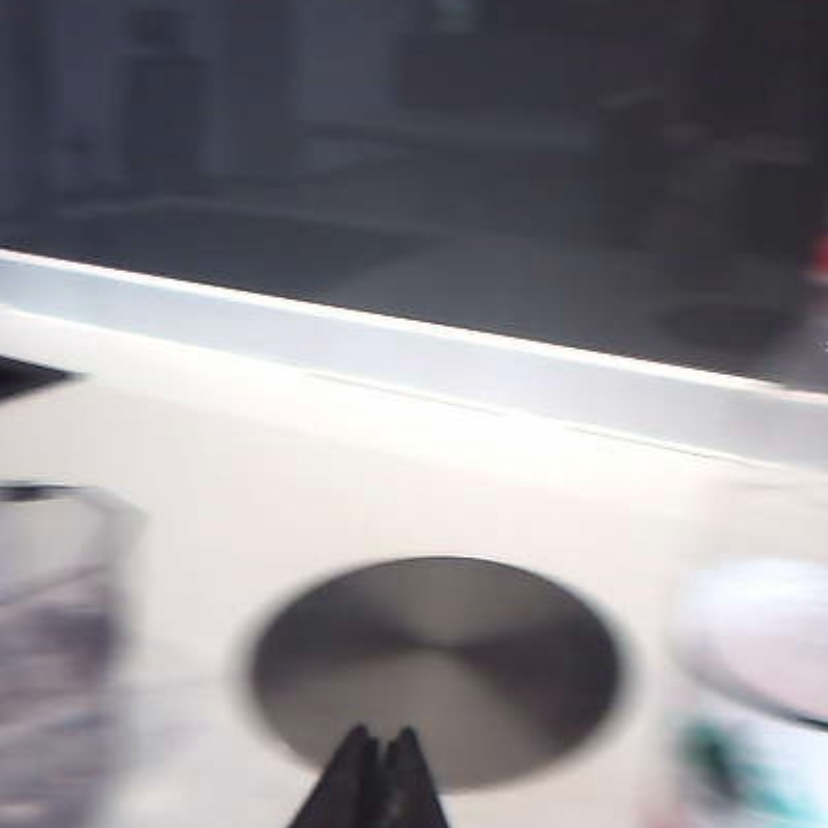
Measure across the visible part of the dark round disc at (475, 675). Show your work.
True span ≈ 15.3 cm
Opposite edges: (264, 638), (612, 699)
Span in the image = √((612 − 264)² + (699 − 638)²) = 353 px
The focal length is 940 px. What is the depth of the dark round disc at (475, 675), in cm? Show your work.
Depth = focal length × true span ÷ span in the image = 940 × 15.3 ÷ 353 = 40.7 cm
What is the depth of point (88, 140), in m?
0.81
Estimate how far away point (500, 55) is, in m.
0.65
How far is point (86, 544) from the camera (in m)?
0.30
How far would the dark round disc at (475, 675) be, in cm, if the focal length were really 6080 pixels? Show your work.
Depth = focal length × true span ÷ span in the image = 6080 × 15.3 ÷ 353 = 263.5 cm
